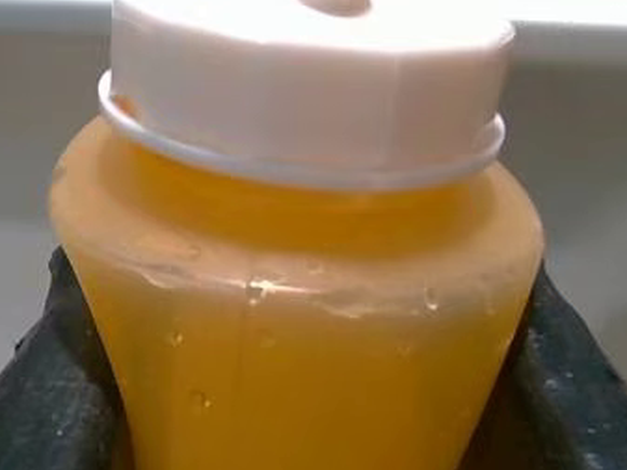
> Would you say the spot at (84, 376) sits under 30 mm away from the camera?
No.
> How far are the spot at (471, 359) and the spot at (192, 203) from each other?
About 26 mm.
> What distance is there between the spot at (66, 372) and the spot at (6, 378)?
About 6 mm.
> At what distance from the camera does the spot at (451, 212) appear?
About 65 mm.
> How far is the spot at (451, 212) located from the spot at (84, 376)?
About 34 mm.
